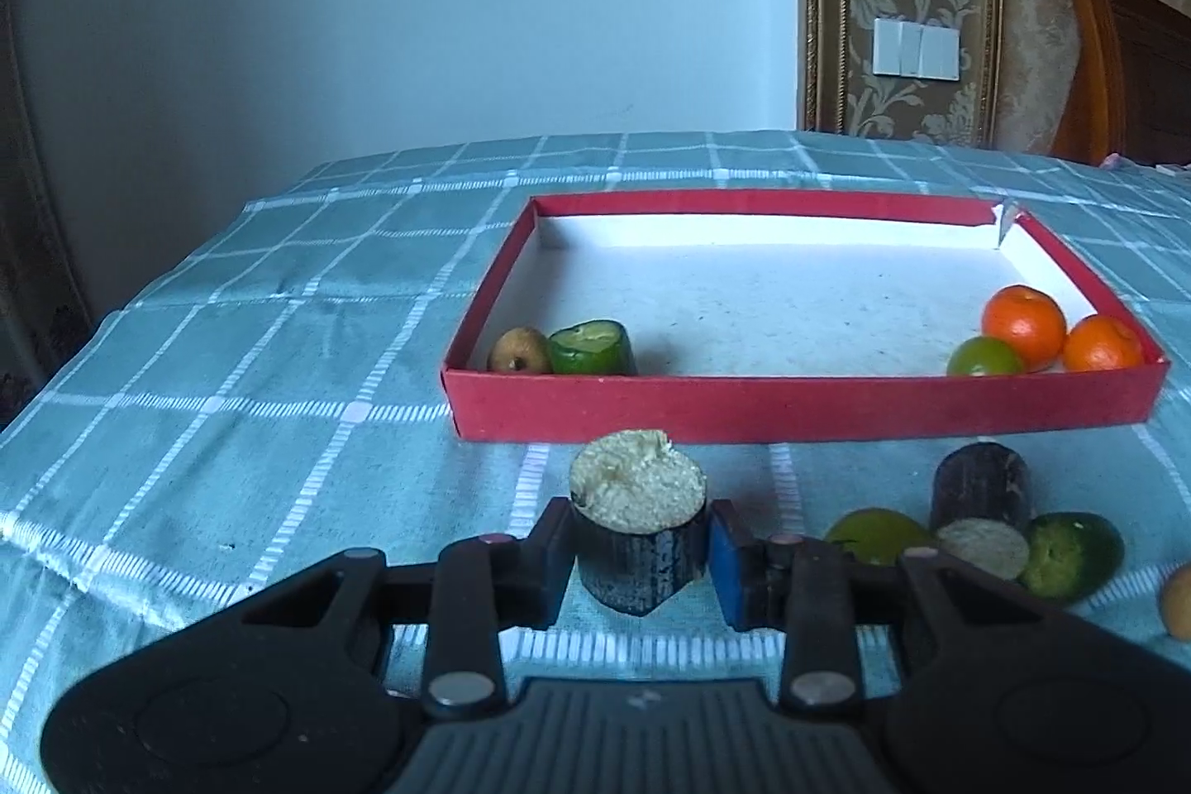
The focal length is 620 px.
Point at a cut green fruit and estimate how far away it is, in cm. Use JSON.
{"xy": [591, 346], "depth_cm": 22.5}
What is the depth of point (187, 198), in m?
0.726
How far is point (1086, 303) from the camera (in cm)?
27.3
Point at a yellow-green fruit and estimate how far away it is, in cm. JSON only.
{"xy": [877, 538], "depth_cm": 15.0}
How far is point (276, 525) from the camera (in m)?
0.193
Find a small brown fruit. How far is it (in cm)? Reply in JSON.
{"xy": [520, 351], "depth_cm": 23.5}
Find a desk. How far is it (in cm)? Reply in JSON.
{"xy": [250, 433], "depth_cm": 23.6}
